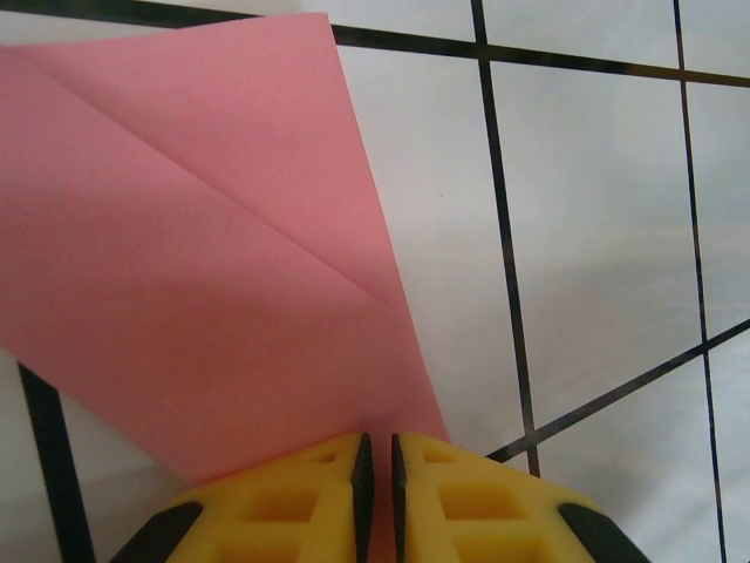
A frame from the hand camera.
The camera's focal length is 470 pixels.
According to the wrist camera, the paper at (x=202, y=284) sits relative to the claw's center line at 4 centimeters up.
Compared with the jaws, the paper at (x=202, y=284) is off to the left.
